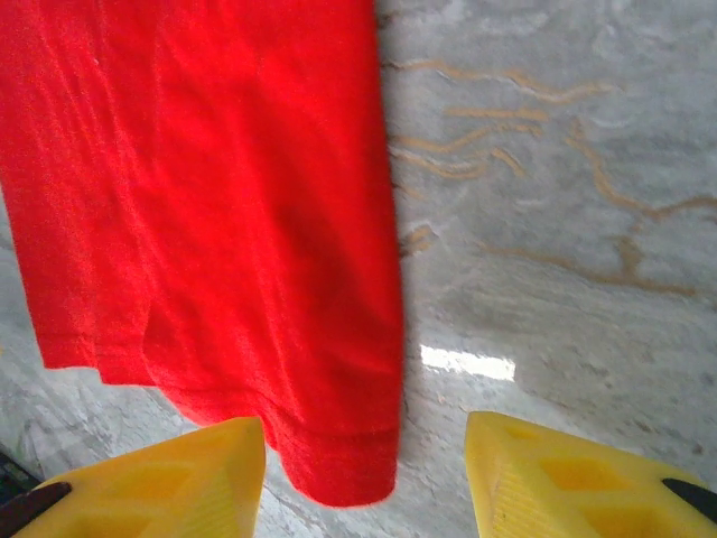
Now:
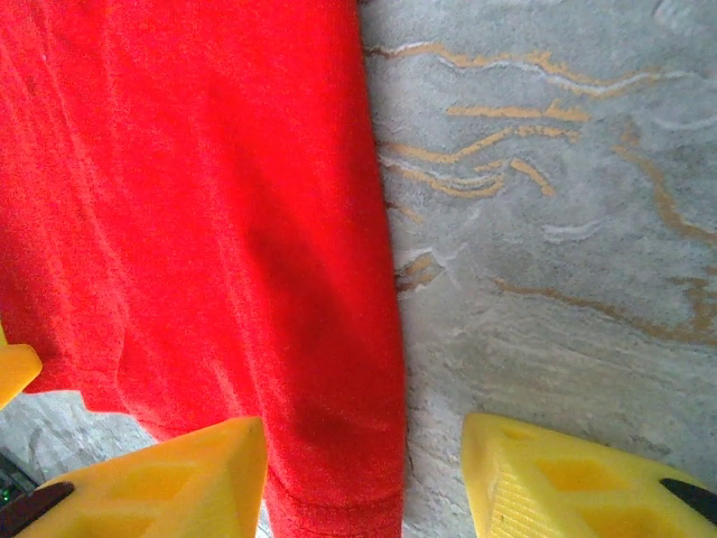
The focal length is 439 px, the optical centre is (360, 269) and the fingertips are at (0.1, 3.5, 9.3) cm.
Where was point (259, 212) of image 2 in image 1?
[286, 192]
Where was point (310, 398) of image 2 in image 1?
[325, 346]
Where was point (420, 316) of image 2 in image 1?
[418, 277]
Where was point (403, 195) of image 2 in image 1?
[407, 178]
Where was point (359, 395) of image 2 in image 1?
[365, 343]
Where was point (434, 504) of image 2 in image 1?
[424, 442]
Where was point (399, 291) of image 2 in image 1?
[401, 257]
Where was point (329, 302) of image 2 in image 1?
[344, 265]
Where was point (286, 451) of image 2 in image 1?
[302, 391]
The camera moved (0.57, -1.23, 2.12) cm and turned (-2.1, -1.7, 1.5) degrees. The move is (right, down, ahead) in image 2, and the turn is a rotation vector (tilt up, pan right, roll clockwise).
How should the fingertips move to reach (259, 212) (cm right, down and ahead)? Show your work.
In image 1: (286, 192)
Lens distortion: small
Without the rotation = (286, 192) rotated by (2.1, 1.7, -1.5) degrees = (297, 178)
Disparity in x = 297 - 259 = 38 px
Pixels from centre = 297 - 360 = -63 px
Depth = (focal length · move right - pixels from centre · move ahead) / disparity = (439 · 0.57 - (-63) · 2.12) / 38 = (250.23 - (-133.56)) / 38 = 383.79 / 38 = 10.1 cm
Right of the camera = (x - centre x) · depth / focal length = (259 - 360) · 10.1 / 439 = -2.3 cm
Down from the camera = (y - centre y) · depth / focal length = (212 - 269) · 10.1 / 439 = -1.3 cm
From the fingertips = (right, down, depth) - fingertips = (-2.3, -1.3, 10.1) - (0.1, 3.5, 9.3) = (-2.4, -4.8, 0.8) cm
Is that point where the fingertips would close? no
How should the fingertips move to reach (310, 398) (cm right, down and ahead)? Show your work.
In image 1: (325, 346)
Lens distortion: small
Without the rotation = (325, 346) rotated by (2.1, 1.7, -1.5) degrees = (340, 330)
Disparity in y = 330 - 398 = -68 px
Pixels from centre = 330 - 269 = 61 px
Depth = (focal length · move down - pixels from centre · move ahead) / disparity = (439 · (-1.23) - 61 · 2.12) / (-68) = (-539.97 - 129.32) / (-68) = -669.29 / (-68) = 9.8 cm
Right of the camera = (x - centre x) · depth / focal length = (310 - 360) · 9.8 / 439 = -1.1 cm
Down from the camera = (y - centre y) · depth / focal length = (398 - 269) · 9.8 / 439 = 2.9 cm
From the fingertips = (right, down, depth) - fingertips = (-1.1, 2.9, 9.8) - (0.1, 3.5, 9.3) = (-1.2, -0.6, 0.5) cm
Is that point where the fingertips would close? maybe
